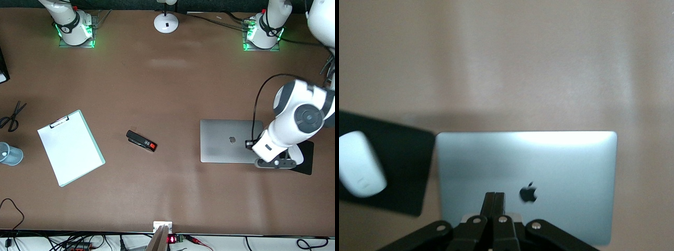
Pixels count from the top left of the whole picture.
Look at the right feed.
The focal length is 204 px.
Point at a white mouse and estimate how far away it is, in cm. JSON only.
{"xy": [360, 165], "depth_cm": 32.9}
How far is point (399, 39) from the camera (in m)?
0.324
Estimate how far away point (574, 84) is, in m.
0.334
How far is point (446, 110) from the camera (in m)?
0.339
